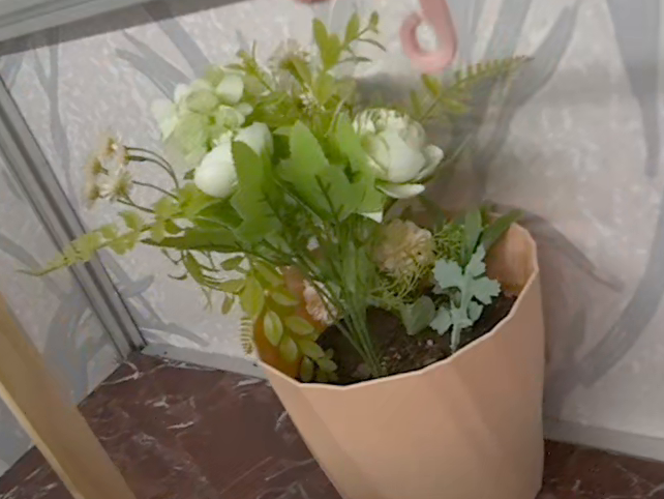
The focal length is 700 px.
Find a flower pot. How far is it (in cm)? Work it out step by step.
Pixel: (428, 441)
Edges: (320, 465), (543, 366)
Span in pixels = sqrt((543 - 320)^2 + (465 - 366)^2) = 244 px
True span: about 15.9 cm
Depth = focal length * true span / span in pixels = 700 * 15.9 / 244 = 45.6 cm
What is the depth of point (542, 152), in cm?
48.5
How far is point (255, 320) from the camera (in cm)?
48.0
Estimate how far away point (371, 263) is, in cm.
46.4
